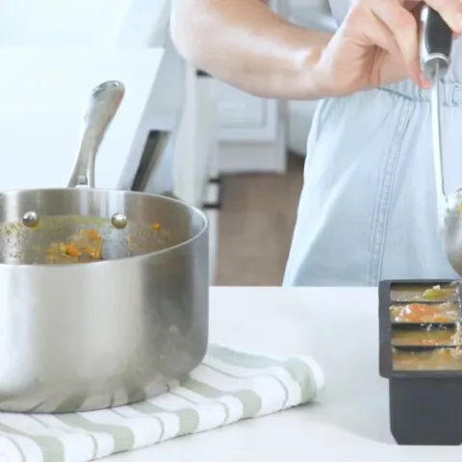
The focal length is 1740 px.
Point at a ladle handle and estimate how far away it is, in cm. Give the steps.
Pixel: (435, 71)
Edges: (431, 8), (441, 216)
Size in pixels = sqrt((441 - 431)**2 + (216 - 8)**2) = 208 px
Real size ~ 14.1 cm
Depth = focal length * real size / size in pixels = 1740 * 14.1 / 208 = 118.0 cm
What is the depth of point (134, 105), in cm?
177.3
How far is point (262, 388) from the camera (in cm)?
109.7
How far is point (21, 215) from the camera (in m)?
1.176
